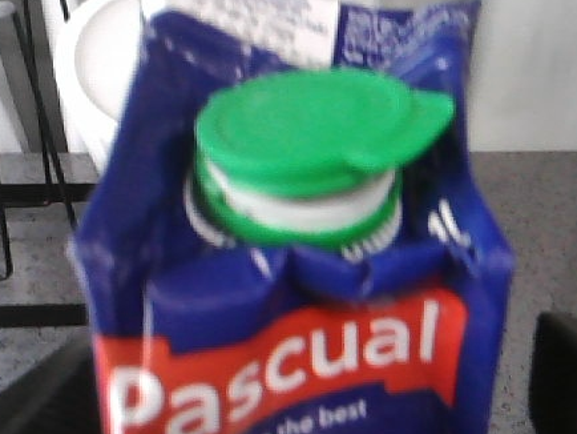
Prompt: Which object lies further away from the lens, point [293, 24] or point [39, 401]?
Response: point [293, 24]

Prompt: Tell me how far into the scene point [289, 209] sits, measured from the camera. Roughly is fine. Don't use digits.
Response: seven centimetres

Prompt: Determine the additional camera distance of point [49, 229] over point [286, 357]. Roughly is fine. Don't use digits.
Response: thirty-four centimetres

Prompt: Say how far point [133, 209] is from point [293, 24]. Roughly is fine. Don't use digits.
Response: four centimetres

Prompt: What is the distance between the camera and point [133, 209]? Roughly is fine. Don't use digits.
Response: eight centimetres

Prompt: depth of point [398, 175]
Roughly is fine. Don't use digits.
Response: eight centimetres

